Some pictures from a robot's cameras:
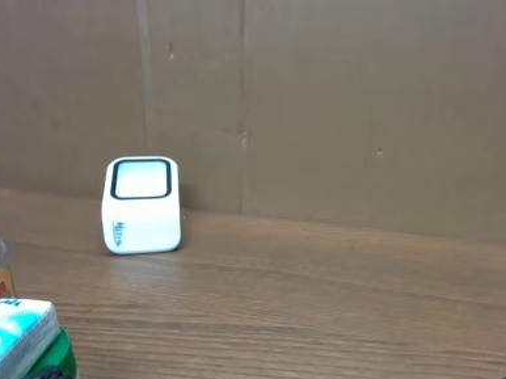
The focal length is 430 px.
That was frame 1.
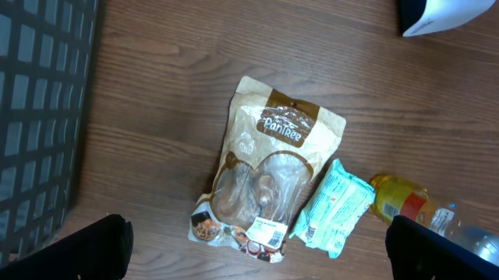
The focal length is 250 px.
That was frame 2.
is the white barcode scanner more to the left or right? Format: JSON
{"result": "right"}
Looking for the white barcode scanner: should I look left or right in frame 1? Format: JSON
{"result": "left"}
